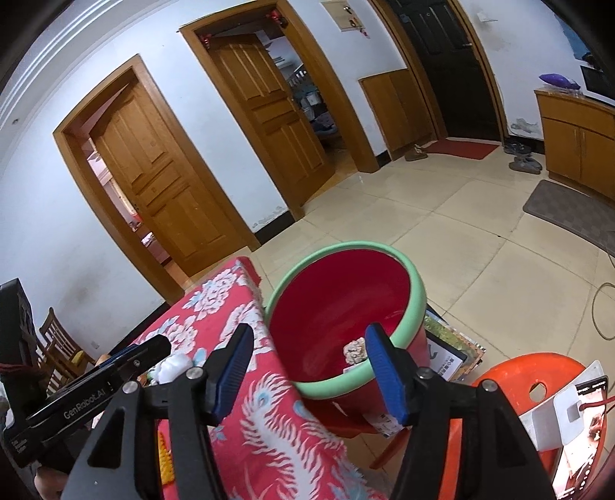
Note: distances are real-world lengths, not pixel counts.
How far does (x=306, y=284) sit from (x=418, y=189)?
4.725 feet

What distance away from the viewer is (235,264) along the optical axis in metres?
0.502

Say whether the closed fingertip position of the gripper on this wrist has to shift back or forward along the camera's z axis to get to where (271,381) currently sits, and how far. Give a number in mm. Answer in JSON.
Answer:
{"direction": "forward", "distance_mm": 96}

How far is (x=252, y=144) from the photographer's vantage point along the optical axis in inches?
63.22

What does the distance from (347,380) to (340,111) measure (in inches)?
87.81

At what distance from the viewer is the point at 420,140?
2.093 m

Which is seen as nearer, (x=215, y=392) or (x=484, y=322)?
(x=215, y=392)

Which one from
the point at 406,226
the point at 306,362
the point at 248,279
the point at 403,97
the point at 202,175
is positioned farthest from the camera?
the point at 403,97

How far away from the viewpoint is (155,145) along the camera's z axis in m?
1.503

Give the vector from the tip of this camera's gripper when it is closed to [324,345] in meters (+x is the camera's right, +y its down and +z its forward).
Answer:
(0.031, 0.122, 0.333)

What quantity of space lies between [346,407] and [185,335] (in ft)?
1.065

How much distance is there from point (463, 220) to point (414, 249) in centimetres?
34.3

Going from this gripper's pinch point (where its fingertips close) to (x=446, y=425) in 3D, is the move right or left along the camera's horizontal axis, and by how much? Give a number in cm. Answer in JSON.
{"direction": "right", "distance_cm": 3.9}

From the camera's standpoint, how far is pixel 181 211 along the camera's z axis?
1.881 m

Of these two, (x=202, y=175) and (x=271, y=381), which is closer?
(x=271, y=381)

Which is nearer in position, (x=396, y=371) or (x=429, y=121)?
(x=396, y=371)

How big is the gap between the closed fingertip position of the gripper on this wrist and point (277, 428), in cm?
12.7

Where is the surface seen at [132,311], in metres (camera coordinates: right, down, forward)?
(-1.623, 0.408, 1.711)

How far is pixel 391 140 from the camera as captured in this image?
2.001 meters

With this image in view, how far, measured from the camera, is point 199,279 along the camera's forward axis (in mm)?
2098

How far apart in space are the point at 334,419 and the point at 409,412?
29.8 centimetres

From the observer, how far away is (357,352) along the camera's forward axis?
46.3 centimetres

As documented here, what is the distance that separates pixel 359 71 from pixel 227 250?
7.010 ft

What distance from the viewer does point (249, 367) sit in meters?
0.257

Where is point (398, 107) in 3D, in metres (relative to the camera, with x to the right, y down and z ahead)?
(0.899, -1.599, 1.831)

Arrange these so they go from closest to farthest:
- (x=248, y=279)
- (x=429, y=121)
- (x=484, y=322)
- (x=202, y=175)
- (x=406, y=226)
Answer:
(x=248, y=279)
(x=484, y=322)
(x=406, y=226)
(x=202, y=175)
(x=429, y=121)

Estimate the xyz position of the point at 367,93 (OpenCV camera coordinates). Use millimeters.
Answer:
(548, -1607, 1693)
